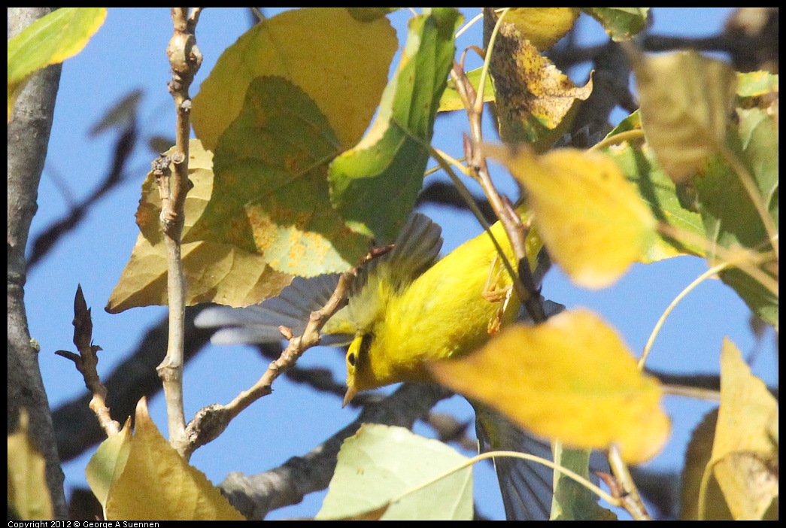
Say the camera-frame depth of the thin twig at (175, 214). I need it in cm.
36.3 centimetres

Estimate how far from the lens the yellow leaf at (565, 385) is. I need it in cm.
29.3 centimetres

